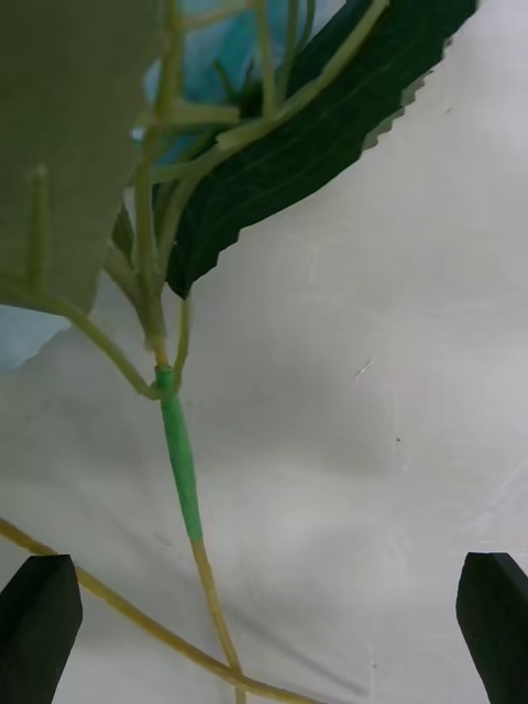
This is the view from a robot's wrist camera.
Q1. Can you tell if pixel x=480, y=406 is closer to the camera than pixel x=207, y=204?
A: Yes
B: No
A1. B

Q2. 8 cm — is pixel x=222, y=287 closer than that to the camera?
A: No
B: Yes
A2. A

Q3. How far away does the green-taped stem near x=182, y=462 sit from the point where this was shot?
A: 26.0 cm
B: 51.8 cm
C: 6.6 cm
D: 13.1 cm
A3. D

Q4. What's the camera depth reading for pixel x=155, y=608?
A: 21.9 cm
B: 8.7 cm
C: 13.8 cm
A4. C

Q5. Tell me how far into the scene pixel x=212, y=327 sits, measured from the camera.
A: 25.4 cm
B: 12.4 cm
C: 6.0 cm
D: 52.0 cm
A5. B

